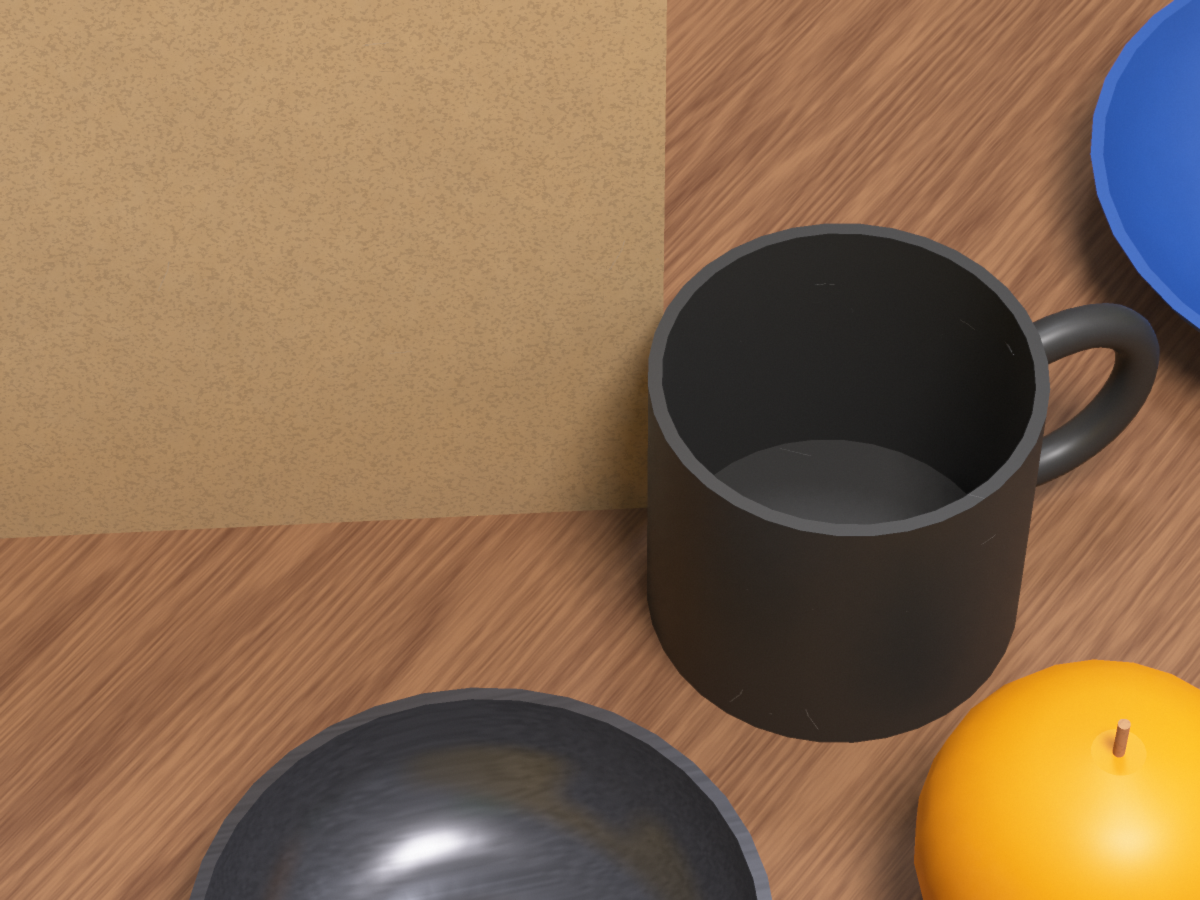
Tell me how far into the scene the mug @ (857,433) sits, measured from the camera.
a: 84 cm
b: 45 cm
a
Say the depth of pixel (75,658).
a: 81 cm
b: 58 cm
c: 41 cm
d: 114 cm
a
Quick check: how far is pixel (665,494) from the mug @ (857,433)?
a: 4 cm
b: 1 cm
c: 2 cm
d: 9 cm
d
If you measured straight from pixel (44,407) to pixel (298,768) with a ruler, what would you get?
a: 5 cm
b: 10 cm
b
